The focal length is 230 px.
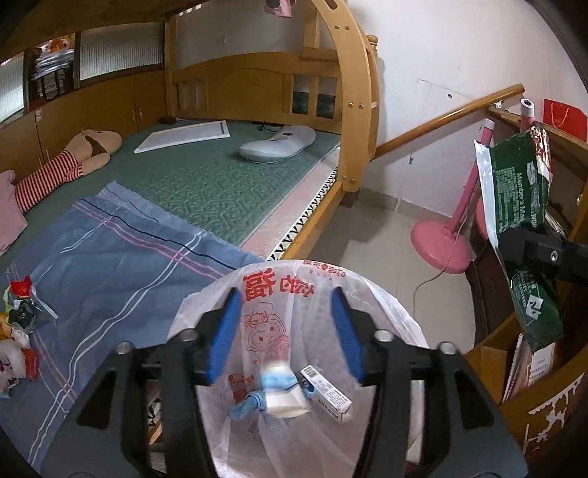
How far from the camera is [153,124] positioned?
4.430ft

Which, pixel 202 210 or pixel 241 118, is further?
pixel 241 118

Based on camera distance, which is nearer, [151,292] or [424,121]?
[151,292]

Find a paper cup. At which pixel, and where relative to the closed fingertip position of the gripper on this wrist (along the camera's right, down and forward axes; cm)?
(281, 390), offset (-0.5, 19.7, 15.3)

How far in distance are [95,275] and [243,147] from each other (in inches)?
22.28

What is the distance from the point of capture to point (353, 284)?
287mm

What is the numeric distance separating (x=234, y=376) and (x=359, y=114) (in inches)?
27.36

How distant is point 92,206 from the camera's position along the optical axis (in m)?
0.50

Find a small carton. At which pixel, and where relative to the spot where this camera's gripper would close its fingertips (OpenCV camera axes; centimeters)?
(327, 393), offset (6.2, 19.6, 13.8)

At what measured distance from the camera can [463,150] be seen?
836 mm

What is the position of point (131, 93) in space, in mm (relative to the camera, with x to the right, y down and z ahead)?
(-1070, -993, 1062)

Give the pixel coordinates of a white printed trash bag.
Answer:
(294,294)

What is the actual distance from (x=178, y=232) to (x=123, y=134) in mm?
1356

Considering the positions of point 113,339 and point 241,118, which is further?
point 241,118

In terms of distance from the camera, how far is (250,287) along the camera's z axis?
28.2 centimetres

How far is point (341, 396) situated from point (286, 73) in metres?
1.29

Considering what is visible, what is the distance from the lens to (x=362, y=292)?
0.28 meters

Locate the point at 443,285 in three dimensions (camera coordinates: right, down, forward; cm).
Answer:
(69.6, 21.5, 80.0)

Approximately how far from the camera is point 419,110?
859 mm

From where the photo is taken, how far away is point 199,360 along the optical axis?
65 mm

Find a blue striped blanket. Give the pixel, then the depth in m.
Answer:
[121,265], 0.345 m

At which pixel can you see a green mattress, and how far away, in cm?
(221, 191), 57.1 cm
